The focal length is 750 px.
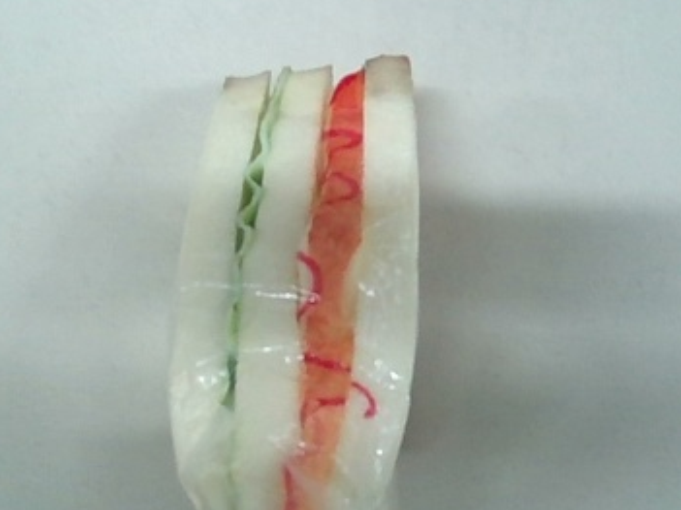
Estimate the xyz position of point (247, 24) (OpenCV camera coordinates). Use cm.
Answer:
(-2.6, -6.4, 21.1)

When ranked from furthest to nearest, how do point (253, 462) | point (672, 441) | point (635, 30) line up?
point (672, 441) > point (635, 30) > point (253, 462)

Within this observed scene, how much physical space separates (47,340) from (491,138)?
147 millimetres

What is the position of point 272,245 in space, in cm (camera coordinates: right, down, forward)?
(-1.2, -0.2, 13.5)

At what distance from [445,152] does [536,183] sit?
0.093ft

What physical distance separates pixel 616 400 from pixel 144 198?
0.521 ft

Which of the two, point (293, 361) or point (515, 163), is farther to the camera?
point (515, 163)

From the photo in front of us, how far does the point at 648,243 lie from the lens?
225mm

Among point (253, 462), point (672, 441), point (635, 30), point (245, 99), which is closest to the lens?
point (253, 462)

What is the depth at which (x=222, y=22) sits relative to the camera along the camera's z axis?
210 millimetres

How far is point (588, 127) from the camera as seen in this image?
0.217 m

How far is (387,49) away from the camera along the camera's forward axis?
212mm

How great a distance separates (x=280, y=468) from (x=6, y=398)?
0.491 ft

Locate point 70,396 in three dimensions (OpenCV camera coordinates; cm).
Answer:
(-8.5, 4.5, 23.6)

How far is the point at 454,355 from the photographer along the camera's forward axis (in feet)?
0.763

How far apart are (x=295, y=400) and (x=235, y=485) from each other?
0.017m

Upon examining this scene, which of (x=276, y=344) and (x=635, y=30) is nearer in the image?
(x=276, y=344)

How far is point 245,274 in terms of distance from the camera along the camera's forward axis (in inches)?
5.23

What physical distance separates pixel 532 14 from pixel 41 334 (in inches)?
6.80

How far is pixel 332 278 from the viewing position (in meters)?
0.132

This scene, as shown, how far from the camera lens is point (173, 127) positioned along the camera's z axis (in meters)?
0.217

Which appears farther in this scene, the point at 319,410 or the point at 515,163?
the point at 515,163

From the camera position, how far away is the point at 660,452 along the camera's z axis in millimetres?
241
